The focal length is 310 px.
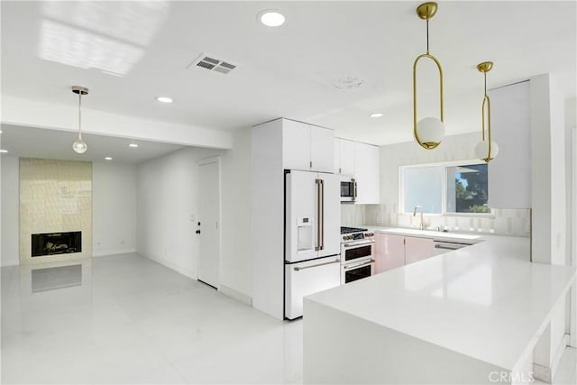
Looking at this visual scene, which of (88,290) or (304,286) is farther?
(88,290)

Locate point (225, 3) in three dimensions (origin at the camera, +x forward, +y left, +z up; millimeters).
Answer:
(1511, 307, 928)

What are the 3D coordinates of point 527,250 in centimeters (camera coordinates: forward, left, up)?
(304, -236, -57)

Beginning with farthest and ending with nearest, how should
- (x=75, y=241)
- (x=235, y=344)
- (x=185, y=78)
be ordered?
(x=75, y=241) → (x=235, y=344) → (x=185, y=78)

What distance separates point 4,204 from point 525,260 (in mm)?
9116

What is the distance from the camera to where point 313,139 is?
13.4ft

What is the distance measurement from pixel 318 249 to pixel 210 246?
6.67 feet

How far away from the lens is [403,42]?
1904 millimetres

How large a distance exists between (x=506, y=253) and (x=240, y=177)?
3221 millimetres

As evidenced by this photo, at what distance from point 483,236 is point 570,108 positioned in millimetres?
1912

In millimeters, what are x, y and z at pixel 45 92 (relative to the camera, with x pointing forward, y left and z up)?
(2750, 2168, 893)

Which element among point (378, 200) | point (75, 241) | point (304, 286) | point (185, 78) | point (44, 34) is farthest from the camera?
point (75, 241)

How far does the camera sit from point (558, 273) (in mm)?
2104

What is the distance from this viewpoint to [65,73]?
2.36 m

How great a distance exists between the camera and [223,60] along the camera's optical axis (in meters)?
2.16

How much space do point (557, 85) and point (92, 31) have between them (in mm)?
3475

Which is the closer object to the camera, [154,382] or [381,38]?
[381,38]

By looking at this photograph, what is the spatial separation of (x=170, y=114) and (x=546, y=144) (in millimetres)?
3564

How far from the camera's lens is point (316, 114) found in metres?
3.56

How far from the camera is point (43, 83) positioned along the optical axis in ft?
8.34

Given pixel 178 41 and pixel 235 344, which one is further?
pixel 235 344

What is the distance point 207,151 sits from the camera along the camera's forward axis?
5.15 meters

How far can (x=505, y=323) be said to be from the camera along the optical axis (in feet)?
4.31
